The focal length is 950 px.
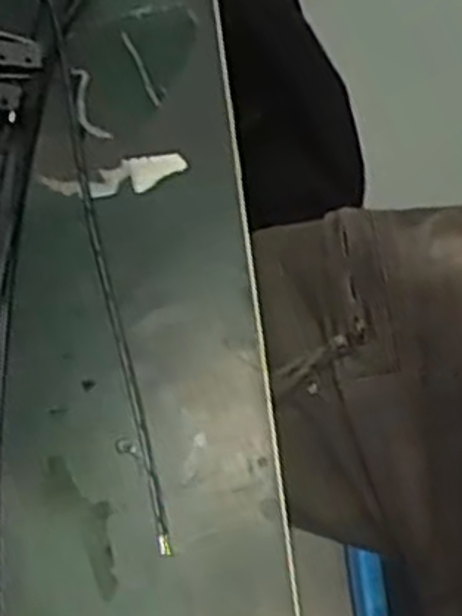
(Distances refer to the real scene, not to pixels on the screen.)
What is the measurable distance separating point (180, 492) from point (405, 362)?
0.663 feet

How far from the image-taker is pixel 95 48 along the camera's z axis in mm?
388

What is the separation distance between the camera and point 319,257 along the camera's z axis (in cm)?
51.7

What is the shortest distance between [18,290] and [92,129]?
0.069 metres

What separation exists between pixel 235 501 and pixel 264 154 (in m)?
0.376

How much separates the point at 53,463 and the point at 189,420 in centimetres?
5.0

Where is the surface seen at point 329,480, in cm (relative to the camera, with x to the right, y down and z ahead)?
(5.6, 9.7, 52.7)

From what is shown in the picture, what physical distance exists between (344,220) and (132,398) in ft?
0.793

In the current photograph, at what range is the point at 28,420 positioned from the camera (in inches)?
13.44

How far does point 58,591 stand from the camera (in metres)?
0.320

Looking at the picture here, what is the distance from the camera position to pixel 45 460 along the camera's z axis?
337mm

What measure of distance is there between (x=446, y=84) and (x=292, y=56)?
0.689m

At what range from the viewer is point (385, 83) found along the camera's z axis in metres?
1.275

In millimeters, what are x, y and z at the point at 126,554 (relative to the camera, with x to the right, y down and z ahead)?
(-36, 85, 324)

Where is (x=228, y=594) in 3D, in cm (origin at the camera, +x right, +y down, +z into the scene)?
(-0.1, 9.7, 31.7)

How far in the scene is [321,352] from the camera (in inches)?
19.79

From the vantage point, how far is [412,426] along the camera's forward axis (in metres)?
0.484

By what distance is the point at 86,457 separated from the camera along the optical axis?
1.105ft
